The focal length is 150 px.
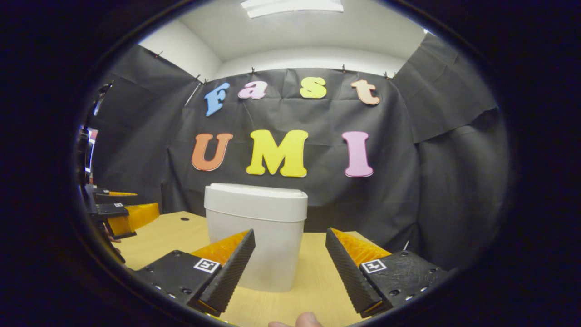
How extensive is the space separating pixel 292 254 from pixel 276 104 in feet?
3.020

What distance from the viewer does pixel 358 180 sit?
0.723 metres

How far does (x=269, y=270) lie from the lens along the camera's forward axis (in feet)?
0.731

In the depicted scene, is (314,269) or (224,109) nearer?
(314,269)

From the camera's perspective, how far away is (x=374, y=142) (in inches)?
28.76

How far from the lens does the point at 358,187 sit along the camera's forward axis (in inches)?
28.43

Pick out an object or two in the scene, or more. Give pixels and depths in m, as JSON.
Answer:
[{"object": "bin", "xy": [272, 242], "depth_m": 0.226}]

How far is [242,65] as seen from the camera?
1266mm

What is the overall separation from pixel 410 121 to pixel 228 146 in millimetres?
1215

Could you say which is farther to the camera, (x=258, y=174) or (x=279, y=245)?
(x=258, y=174)

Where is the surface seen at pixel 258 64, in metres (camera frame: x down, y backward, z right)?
(-1.311, -1.178, -0.385)

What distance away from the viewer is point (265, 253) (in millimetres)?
225

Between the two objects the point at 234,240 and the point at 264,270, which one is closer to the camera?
the point at 234,240

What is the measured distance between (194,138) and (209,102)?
0.378m

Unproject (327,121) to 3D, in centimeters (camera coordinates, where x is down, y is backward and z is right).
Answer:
(-31.8, -81.6, 21.2)

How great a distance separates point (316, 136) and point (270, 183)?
0.394 metres

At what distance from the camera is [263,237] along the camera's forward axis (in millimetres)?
226

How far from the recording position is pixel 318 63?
93.5 cm
